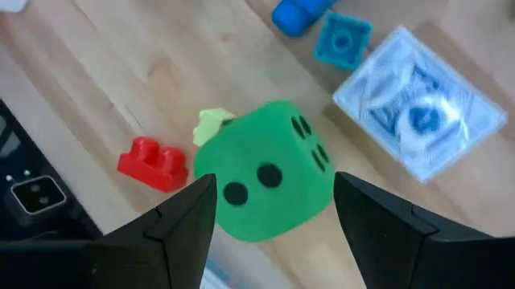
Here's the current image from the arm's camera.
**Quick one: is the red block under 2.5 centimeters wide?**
no

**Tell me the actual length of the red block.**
6.2 centimeters

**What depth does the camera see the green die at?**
15.9 centimeters

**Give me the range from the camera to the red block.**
25.7 centimeters

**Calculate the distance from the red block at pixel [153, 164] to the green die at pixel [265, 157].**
14.6 centimeters

